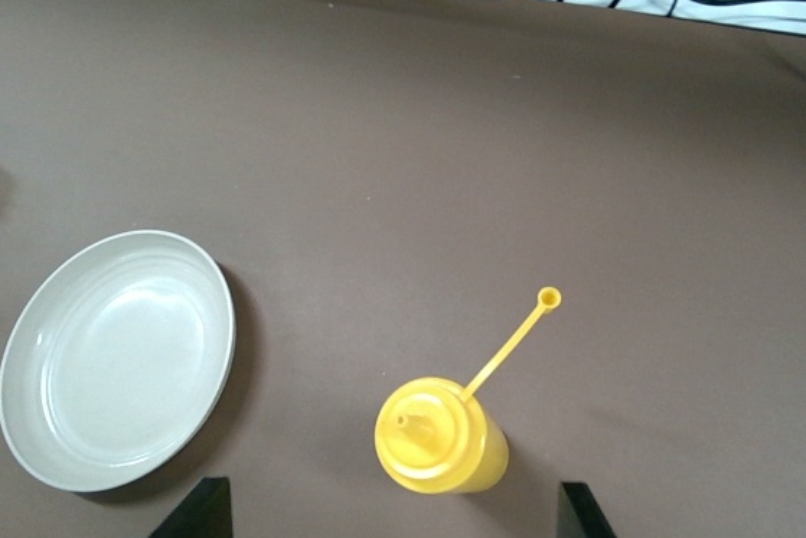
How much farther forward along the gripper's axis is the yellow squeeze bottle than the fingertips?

approx. 5.2 cm

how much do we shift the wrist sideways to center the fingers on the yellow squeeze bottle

1.3 cm to the right

